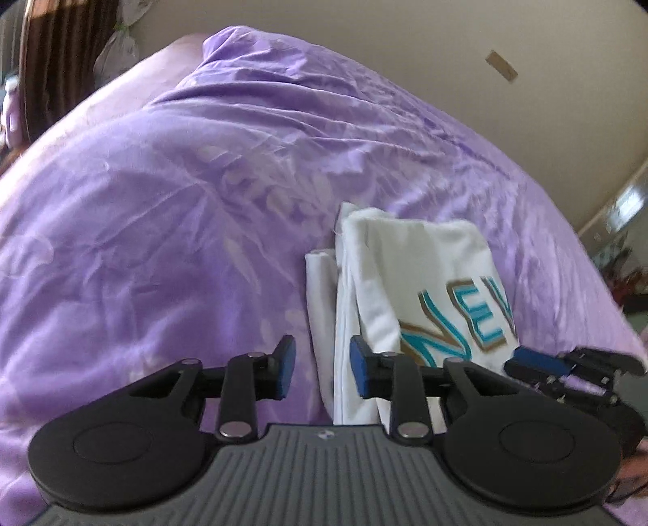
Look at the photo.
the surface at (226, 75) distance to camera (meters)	0.370
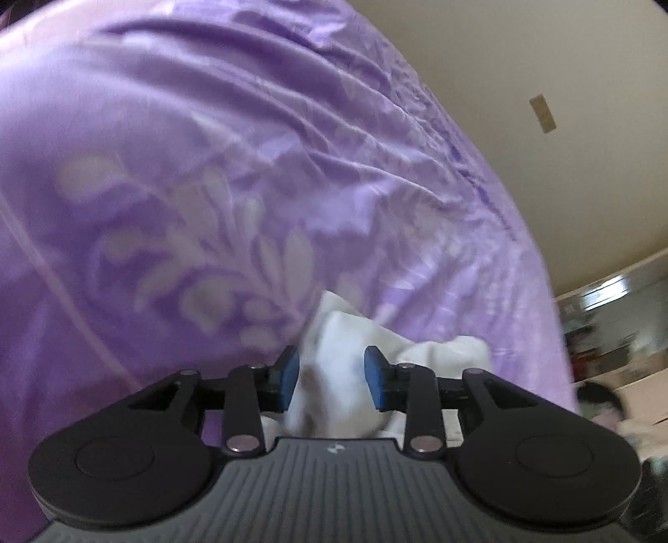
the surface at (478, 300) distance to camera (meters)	0.439
